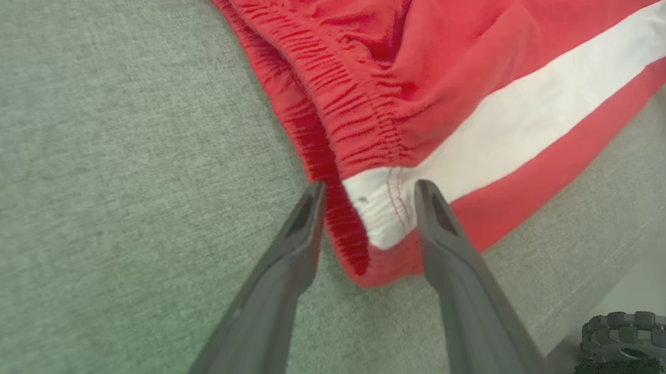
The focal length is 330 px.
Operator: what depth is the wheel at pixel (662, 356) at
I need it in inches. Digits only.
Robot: 12.2
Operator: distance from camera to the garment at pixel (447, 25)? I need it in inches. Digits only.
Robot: 6.5
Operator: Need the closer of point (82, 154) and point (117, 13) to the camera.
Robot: point (82, 154)
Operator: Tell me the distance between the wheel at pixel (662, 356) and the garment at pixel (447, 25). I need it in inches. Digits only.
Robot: 17.0
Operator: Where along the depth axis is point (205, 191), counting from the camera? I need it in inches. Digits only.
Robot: 4.7
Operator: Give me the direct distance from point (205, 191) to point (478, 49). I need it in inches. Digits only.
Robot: 5.4
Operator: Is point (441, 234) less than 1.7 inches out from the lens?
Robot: no
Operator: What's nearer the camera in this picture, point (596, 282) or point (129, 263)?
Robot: point (129, 263)
